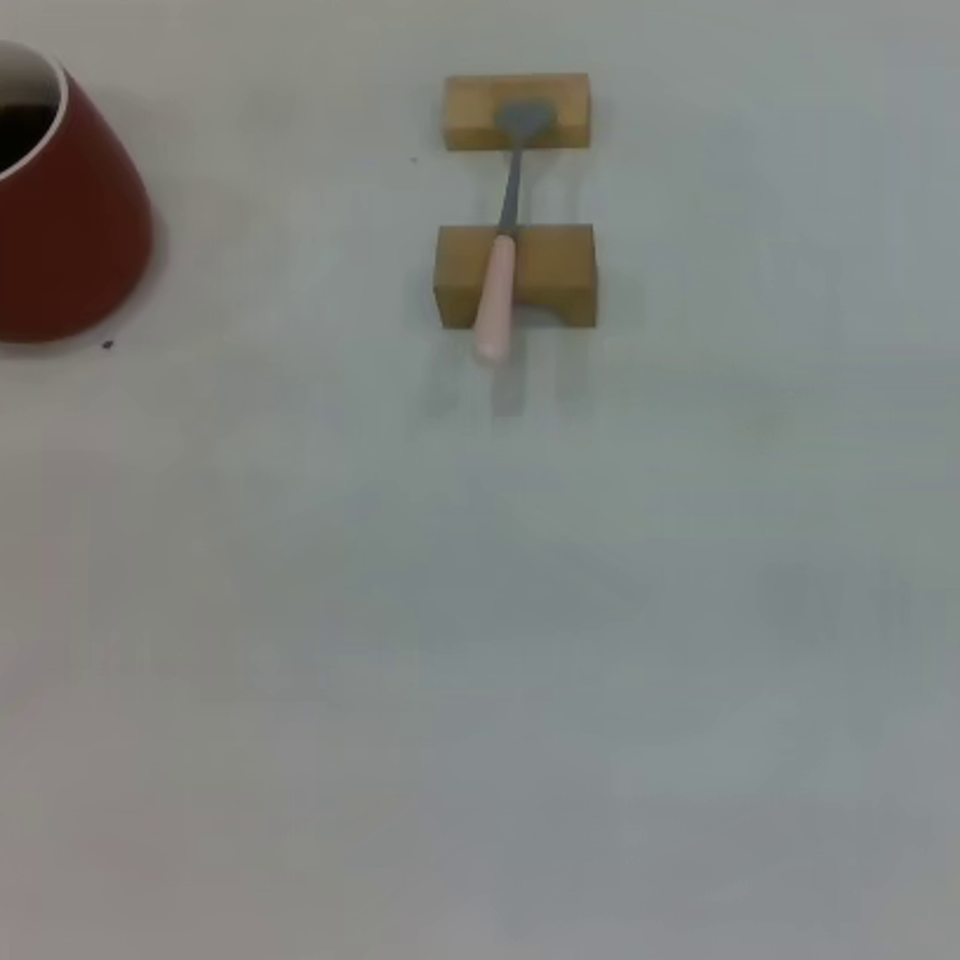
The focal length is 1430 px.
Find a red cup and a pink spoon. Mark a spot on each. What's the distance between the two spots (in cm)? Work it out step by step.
Red cup: pixel (5, 194), depth ~ 49.5 cm
Pink spoon: pixel (500, 269), depth ~ 53.1 cm
Difference in the image plane ~ 16.7 cm
Depth difference = 53.1 - 49.5 = 3.6 cm
Straight-line distance = sqrt(difference in the image plane**2 + depth difference**2) = sqrt(16.7**2 + 3.6**2) = 17.1 cm
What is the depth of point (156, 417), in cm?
53.9
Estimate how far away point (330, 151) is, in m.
0.599
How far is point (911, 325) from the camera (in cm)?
55.0
